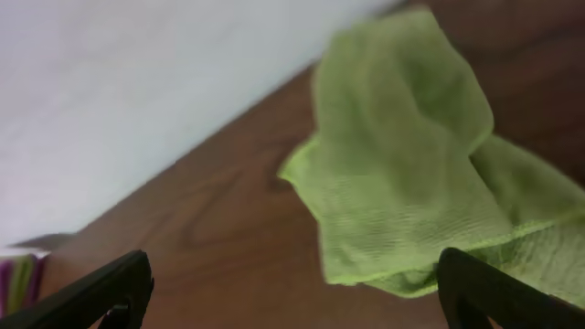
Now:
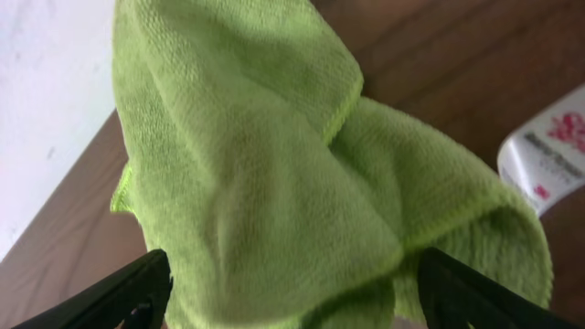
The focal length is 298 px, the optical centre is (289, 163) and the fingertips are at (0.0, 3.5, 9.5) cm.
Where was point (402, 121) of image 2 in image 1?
[522, 153]
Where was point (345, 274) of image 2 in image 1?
[475, 238]
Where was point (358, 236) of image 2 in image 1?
[487, 218]
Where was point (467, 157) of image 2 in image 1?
[570, 183]
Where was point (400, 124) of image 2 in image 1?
[520, 155]
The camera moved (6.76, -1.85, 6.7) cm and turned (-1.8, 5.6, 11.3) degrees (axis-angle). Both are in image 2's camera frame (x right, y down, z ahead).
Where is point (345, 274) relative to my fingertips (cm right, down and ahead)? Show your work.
Same point in image 1: (475, 238)
Lens distortion: small
Without the rotation = (475, 238) rotated by (1.8, -5.6, -11.3) degrees = (445, 192)
Disparity in x = 445 - 345 = 100 px
Pixels from centre = 445 - 289 = 156 px
Depth = (focal length · move right - pixels from centre · move ahead) / disparity = (298 · 6.76 - 156 · 6.7) / 100 = (2014.48 - 1045.2) / 100 = 969.28 / 100 = 9.7 cm
Right of the camera = (x - centre x) · depth / focal length = (345 - 289) · 9.7 / 298 = 1.8 cm
Down from the camera = (y - centre y) · depth / focal length = (274 - 163) · 9.7 / 298 = 3.6 cm
From the fingertips = (right, down, depth) - fingertips = (1.8, 3.6, 9.7) - (0.0, 3.5, 9.5) = (1.8, 0.1, 0.2) cm
Between the fingers? yes
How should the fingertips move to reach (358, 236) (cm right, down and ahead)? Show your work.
Same point in image 1: (487, 218)
Lens distortion: small
Without the rotation = (487, 218) rotated by (1.8, -5.6, -11.3) degrees = (453, 171)
Disparity in x = 453 - 358 = 95 px
Pixels from centre = 453 - 289 = 164 px
Depth = (focal length · move right - pixels from centre · move ahead) / disparity = (298 · 6.76 - 164 · 6.7) / 95 = (2014.48 - 1098.8) / 95 = 915.68 / 95 = 9.6 cm
Right of the camera = (x - centre x) · depth / focal length = (358 - 289) · 9.6 / 298 = 2.2 cm
Down from the camera = (y - centre y) · depth / focal length = (236 - 163) · 9.6 / 298 = 2.4 cm
From the fingertips = (right, down, depth) - fingertips = (2.2, 2.4, 9.6) - (0.0, 3.5, 9.5) = (2.2, -1.1, 0.1) cm
Between the fingers? maybe
